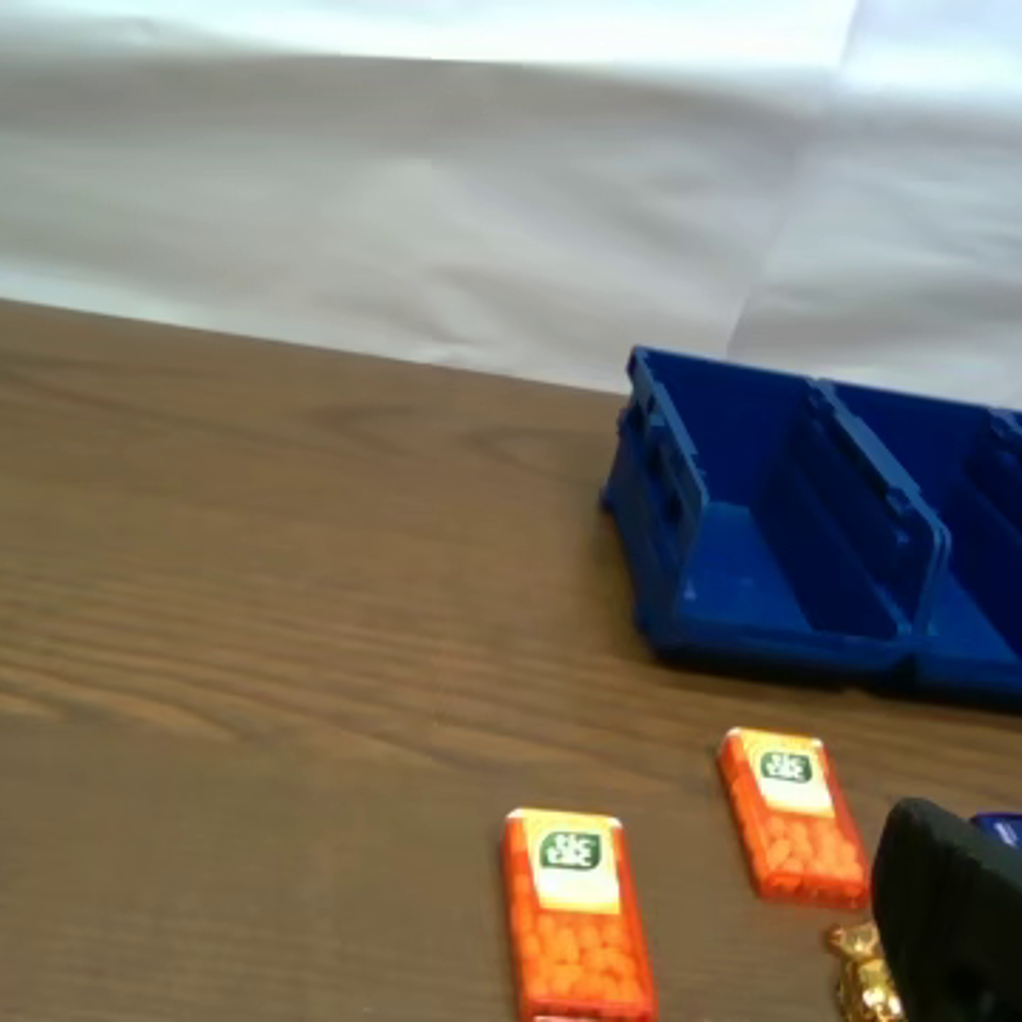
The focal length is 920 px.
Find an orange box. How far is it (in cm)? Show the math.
Location: (574, 909)
Edges: (512, 923), (636, 909)
Span in pixels = √((636 − 512)² + (923 − 909)²) = 125 px
Physical span ≈ 3.7 cm
Depth = focal length × physical span ÷ span in pixels = 920 × 3.7 ÷ 125 = 27.2 cm
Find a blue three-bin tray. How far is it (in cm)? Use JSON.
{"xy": [907, 540], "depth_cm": 37.0}
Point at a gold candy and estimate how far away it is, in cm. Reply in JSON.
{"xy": [850, 938], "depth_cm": 28.6}
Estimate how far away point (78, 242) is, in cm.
59.4
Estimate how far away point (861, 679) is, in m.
0.39
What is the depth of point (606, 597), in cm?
42.7
